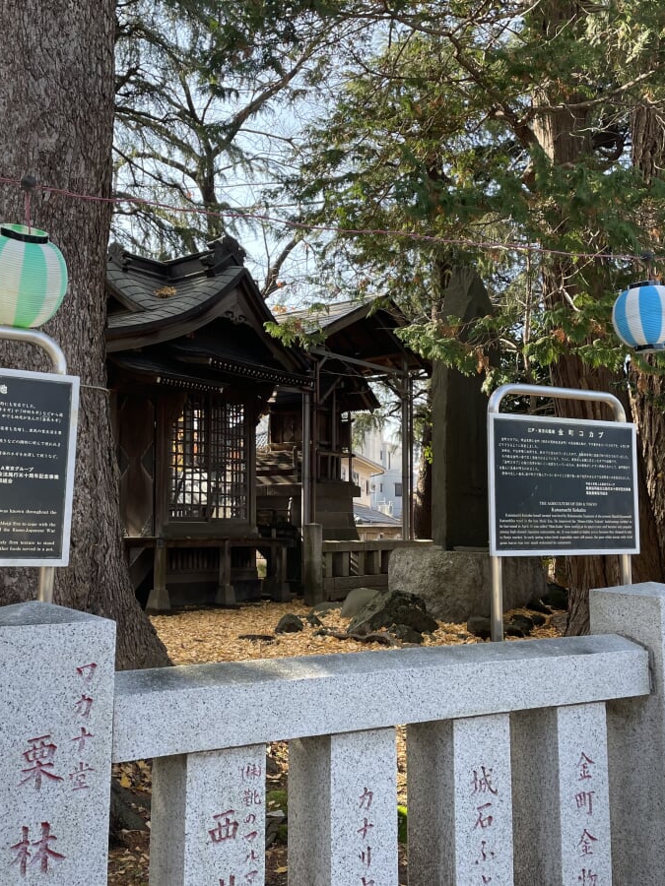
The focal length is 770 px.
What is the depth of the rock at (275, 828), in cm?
381.2
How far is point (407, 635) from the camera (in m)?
8.516
